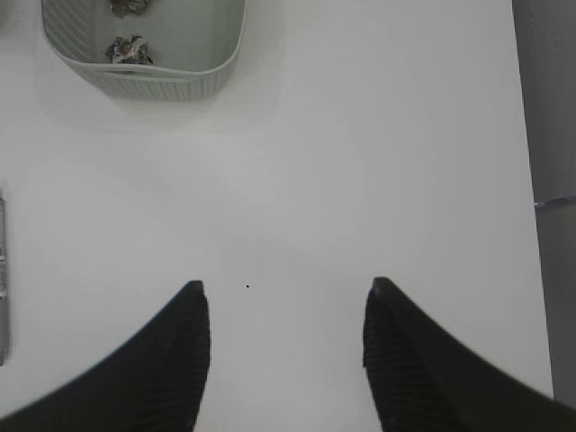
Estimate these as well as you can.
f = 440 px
<question>Distance, please: fingertips to the pen at <4, 333>.
a) 672 mm
b) 194 mm
c) 361 mm
d) 104 mm</question>
<answer>c</answer>
